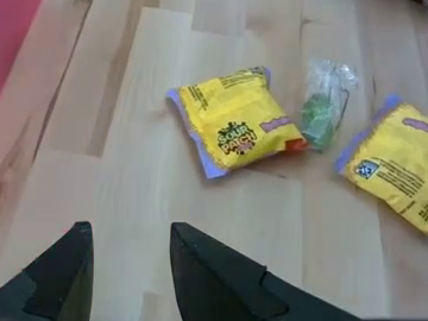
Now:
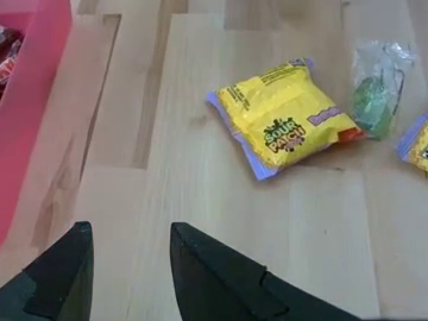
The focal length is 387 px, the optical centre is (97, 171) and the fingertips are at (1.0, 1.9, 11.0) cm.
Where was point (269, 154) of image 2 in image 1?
[220, 155]
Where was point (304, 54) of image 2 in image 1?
[264, 63]
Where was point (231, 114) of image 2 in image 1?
[189, 112]
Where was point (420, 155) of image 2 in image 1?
[353, 170]
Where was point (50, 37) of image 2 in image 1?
[17, 11]
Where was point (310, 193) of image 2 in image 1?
[254, 196]
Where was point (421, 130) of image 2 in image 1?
[357, 147]
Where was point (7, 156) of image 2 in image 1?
out of view
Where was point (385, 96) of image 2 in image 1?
[330, 113]
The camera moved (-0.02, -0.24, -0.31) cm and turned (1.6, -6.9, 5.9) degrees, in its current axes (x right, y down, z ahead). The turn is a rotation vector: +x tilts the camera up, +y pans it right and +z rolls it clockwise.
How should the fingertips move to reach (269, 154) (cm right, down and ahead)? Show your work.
Same point in image 1: (220, 155)
Lens distortion: small
With the camera's turn undone = (220, 155) rotated by (-1.6, 6.9, -5.9) degrees = (271, 150)
Shift in y = 150 - 154 = -4 px, too small to triangulate
Depth by eye ≈ 23.8 cm
Right of the camera = (x - centre x) × depth / focal length = (269 - 97) × 23.8 / 387 = 10.6 cm
Down from the camera = (y - centre y) × depth / focal length = (154 - 171) × 23.8 / 387 = -1.0 cm
Offset = (right, down, depth) - fingertips = (10.6, -1.0, 23.8) - (1.0, 1.9, 11.0) = (9.6, -2.9, 12.8) cm
Between the fingers? no
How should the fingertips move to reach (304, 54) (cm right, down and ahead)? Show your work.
Same point in image 1: (264, 63)
Lens distortion: small
With the camera's turn undone = (264, 63) rotated by (-1.6, 6.9, -5.9) degrees = (308, 49)
Shift in y = 49 - 54 = -5 px, too small to triangulate
Depth by eye ≈ 28.7 cm
Right of the camera ≈ 15.6 cm
Down from the camera ≈ -8.8 cm
Offset = (right, down, depth) - fingertips = (15.6, -8.8, 28.7) - (1.0, 1.9, 11.0) = (14.6, -10.7, 17.7) cm
Between the fingers? no
